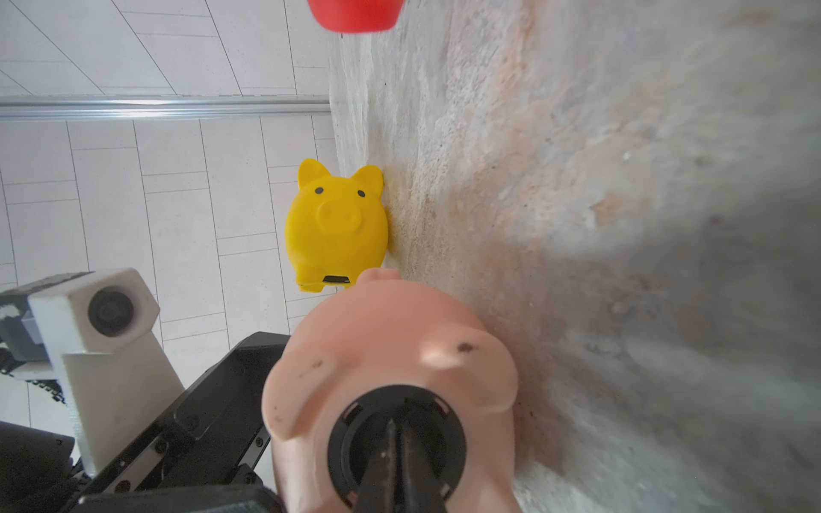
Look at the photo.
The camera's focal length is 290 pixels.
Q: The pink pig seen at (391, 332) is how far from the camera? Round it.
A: Roughly 0.10 m
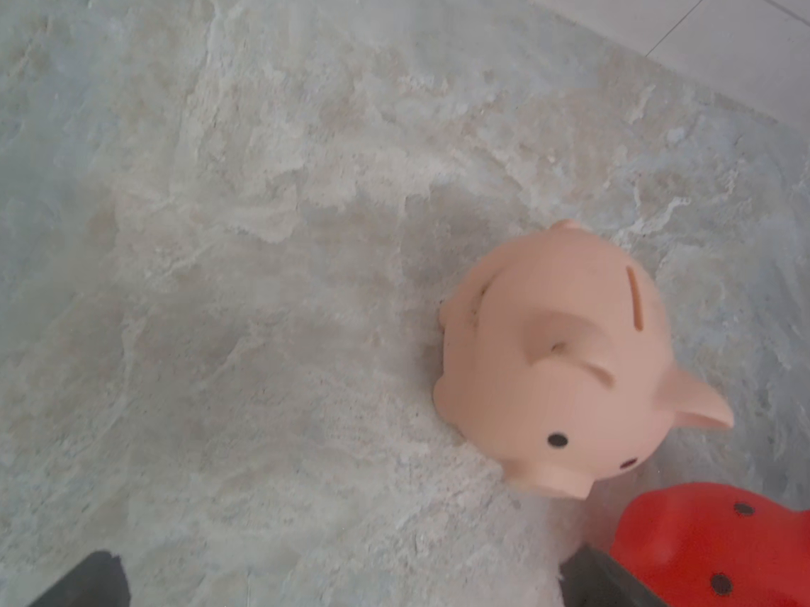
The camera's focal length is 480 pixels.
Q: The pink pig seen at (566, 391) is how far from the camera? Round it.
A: Roughly 0.19 m
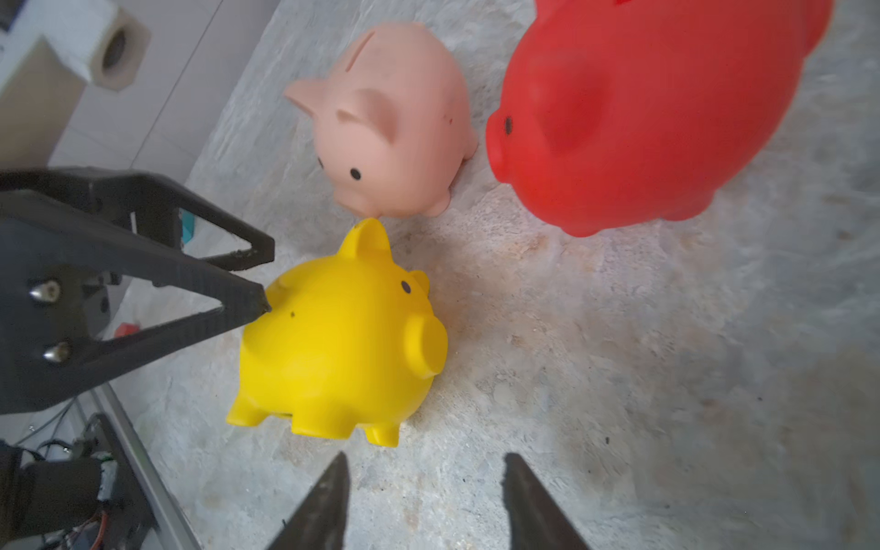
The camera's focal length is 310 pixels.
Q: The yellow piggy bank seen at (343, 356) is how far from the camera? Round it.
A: Roughly 0.14 m
